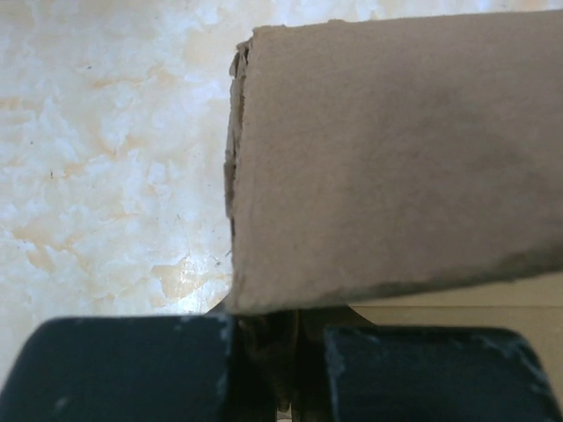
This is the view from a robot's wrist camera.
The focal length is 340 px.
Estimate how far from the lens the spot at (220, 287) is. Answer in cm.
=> Roughly 23.7cm.
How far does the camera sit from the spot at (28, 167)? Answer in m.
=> 0.273m from the camera.
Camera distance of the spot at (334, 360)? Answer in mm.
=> Close to 33mm.
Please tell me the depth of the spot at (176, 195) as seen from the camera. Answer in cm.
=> Its depth is about 25.0cm.
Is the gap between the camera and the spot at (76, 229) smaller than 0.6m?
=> Yes.
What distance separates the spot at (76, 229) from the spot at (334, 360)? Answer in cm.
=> Estimated: 28.0cm.
